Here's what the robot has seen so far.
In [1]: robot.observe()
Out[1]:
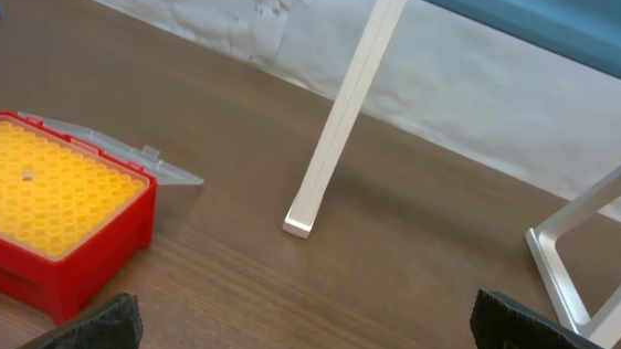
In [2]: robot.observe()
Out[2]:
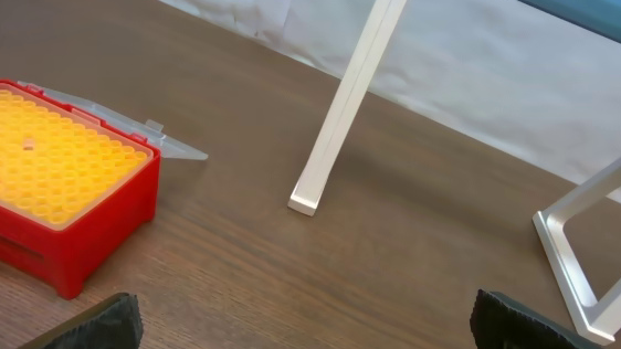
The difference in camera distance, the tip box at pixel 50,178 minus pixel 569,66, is -12.6 inches.
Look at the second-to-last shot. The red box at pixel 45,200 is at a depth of 8.1 inches.
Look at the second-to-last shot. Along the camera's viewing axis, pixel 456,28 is 20.8 inches out.
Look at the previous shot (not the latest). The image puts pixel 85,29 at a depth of 21.0 inches.
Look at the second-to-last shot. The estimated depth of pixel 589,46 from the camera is 10.1 inches.
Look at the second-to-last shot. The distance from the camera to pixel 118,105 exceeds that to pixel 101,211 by 7.8 inches.
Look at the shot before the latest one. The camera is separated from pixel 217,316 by 9.7 inches.
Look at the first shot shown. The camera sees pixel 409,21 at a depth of 21.2 inches.
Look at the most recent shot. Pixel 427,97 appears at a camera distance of 23.0 inches.
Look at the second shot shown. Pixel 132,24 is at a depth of 20.0 inches.
